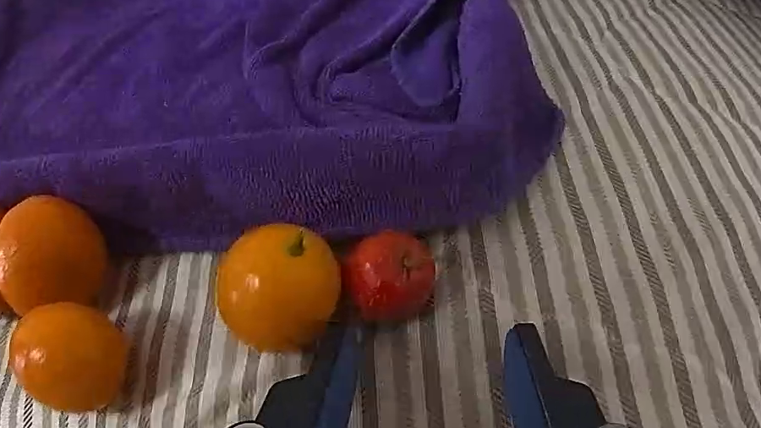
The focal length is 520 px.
- Determine whether the small red fruit is wider than 2 inches.
Options: Yes | No
- No
- depth from camera for the purple towel
Options: 8 inches | 11 inches | 5 inches
- 8 inches
- What depth would a depth sensor at the camera report for the small red fruit?
Options: 3 inches | 5 inches | 9 inches
- 5 inches
